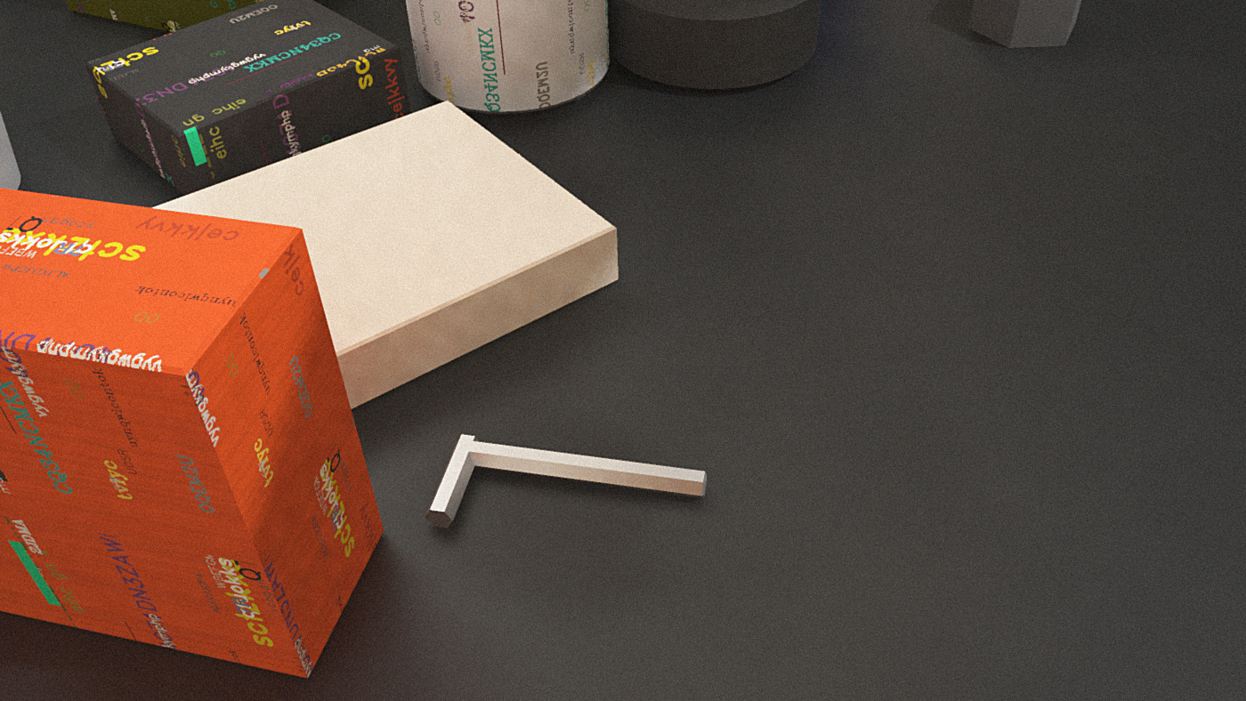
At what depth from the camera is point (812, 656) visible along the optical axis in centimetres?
22.5

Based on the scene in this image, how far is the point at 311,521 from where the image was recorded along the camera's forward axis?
0.701 feet

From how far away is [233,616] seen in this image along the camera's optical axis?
0.21 m

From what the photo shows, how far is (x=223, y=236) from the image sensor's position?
0.19 m

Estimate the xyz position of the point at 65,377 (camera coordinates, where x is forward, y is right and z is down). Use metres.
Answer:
(0.173, -0.090, 0.004)

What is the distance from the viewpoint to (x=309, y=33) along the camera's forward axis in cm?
38.3

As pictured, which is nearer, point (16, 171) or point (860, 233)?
point (860, 233)

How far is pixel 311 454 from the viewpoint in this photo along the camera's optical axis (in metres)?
0.21

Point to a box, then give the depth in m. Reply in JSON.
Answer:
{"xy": [248, 91], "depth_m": 0.352}

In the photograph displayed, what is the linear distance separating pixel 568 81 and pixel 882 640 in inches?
9.39

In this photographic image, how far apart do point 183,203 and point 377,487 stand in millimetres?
121

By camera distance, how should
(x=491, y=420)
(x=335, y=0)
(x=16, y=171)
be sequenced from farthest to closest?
1. (x=335, y=0)
2. (x=16, y=171)
3. (x=491, y=420)

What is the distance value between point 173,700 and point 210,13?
0.31 m

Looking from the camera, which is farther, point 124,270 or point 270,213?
point 270,213

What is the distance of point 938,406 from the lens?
0.914ft

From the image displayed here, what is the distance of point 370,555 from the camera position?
0.806 feet

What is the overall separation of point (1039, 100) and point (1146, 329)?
0.13 metres

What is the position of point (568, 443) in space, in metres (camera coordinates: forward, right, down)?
(0.272, -0.014, 0.024)
